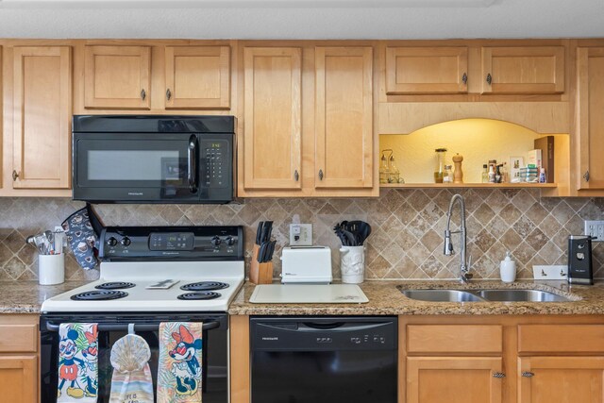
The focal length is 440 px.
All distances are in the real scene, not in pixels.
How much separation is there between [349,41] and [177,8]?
83 cm

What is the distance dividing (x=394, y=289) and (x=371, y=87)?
3.33 feet

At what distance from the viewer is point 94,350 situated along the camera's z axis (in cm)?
179

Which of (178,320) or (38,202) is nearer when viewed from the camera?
(178,320)

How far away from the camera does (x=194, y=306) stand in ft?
5.99

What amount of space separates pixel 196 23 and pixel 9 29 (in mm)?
906

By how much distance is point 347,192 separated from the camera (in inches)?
86.7

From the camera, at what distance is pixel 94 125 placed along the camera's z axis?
211cm

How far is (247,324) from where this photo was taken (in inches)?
73.5

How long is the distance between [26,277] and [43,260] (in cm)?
24

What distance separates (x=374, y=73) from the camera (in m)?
2.20

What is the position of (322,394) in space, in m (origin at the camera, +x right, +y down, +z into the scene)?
(0.08, 0.80, 1.84)

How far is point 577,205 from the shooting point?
2.50 m

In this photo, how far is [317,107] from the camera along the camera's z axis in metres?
2.19

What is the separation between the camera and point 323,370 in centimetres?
184

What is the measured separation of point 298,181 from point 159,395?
1.11 meters

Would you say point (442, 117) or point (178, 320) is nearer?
point (178, 320)

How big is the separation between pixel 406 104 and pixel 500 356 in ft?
3.99

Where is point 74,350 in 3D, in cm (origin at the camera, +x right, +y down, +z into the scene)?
(-92, 60, 180)

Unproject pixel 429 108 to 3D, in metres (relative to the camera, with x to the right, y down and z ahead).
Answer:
(0.63, -0.46, 2.19)

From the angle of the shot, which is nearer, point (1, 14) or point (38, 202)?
point (1, 14)
